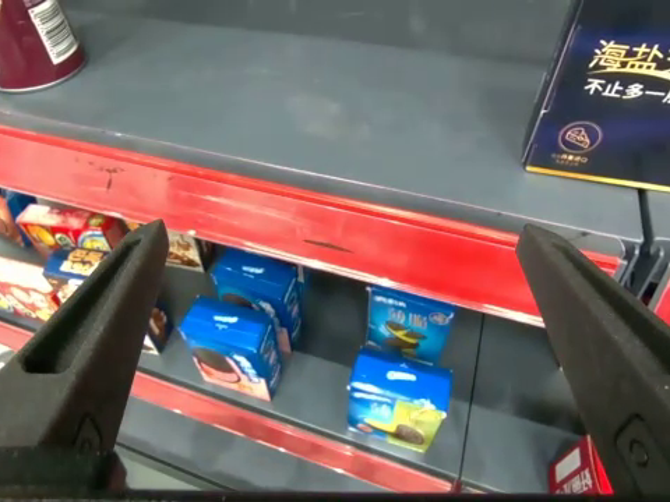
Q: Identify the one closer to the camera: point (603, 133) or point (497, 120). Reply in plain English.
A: The closer one is point (603, 133).
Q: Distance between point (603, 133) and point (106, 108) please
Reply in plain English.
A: I get 26.0 cm.
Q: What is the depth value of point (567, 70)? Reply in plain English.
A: 19.1 cm, roughly.
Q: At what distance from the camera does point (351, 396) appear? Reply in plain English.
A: It's about 46.6 cm away.
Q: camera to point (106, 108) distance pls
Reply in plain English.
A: 26.7 cm, roughly.
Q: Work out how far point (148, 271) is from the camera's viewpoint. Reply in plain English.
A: Maybe 10.7 cm.
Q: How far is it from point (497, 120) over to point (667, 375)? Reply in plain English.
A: I get 19.8 cm.
